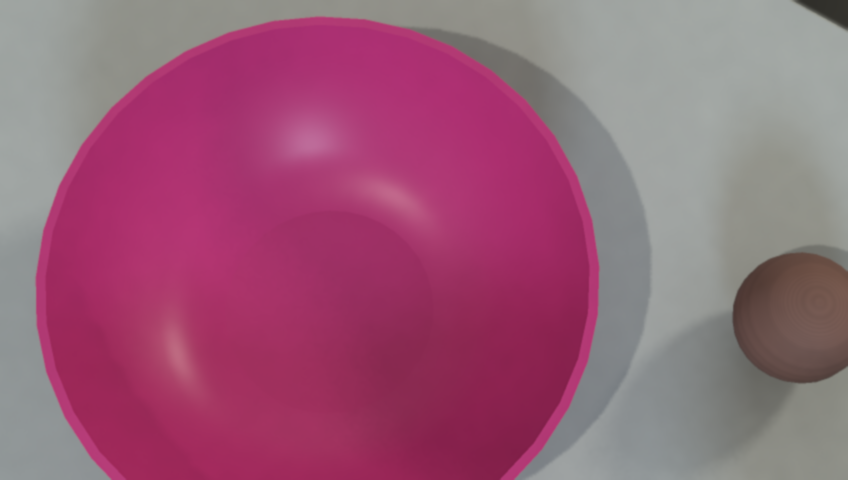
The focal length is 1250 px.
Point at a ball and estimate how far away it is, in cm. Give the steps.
Position in the image: (794, 317)
Opposite edges: (790, 253), (790, 381)
Size in pixels = 381 - 253 = 128 px
True size ~ 4.1 cm
Distance = focal length * true size / size in pixels = 1250 * 4.1 / 128 = 40.0 cm
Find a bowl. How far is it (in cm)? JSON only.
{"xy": [317, 266], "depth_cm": 43.1}
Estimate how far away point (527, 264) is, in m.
0.410
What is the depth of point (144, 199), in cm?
41.5
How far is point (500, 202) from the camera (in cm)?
41.7
